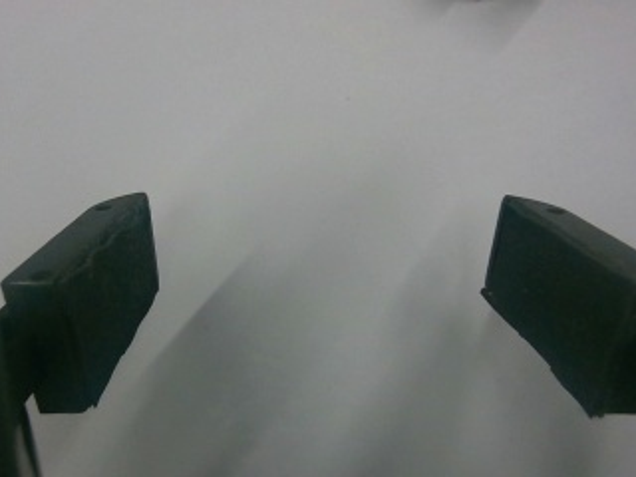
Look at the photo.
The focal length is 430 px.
**Which is nearest the camera out of the spot at pixel (374, 315) and the spot at pixel (275, 52)?
[A] the spot at pixel (374, 315) [B] the spot at pixel (275, 52)**
A

**How far does the spot at pixel (227, 221) sit from the spot at pixel (275, 52)?
[A] 5.3 inches [B] 9.5 inches [C] 1.6 inches [D] 2.9 inches**
D

**What's the camera's distance to the spot at pixel (273, 152)?
[A] 3.0 inches [B] 9.7 inches [C] 5.4 inches [D] 17.4 inches**
C

**please estimate depth for the spot at pixel (0, 249)
[A] 2.7 inches [B] 7.8 inches [C] 13.2 inches [D] 4.6 inches**
D

**is the spot at pixel (501, 177) nearer to camera compared to the spot at pixel (489, 62)
[A] No [B] Yes**
B

**Tell me the distance from the viewpoint to the spot at pixel (227, 221).
[A] 2.2 inches [B] 4.9 inches**
B

**how far the spot at pixel (501, 177) from the spot at pixel (273, 152)
[A] 2.8 inches [B] 1.9 inches [C] 0.9 inches [D] 1.3 inches**
A

